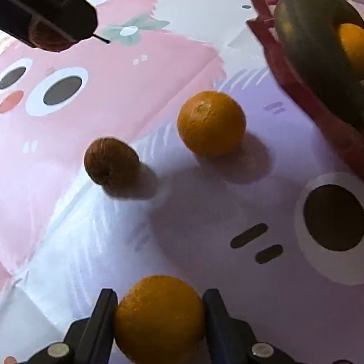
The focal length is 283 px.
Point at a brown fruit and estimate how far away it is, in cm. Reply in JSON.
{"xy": [112, 168], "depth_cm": 15.6}
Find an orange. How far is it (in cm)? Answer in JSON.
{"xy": [157, 323], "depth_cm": 9.8}
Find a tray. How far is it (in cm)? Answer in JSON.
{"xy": [267, 37], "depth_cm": 10.7}
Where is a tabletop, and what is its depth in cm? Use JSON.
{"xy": [112, 252], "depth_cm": 15.8}
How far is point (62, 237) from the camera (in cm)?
17.0
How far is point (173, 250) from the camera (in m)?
0.151
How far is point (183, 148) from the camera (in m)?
0.175
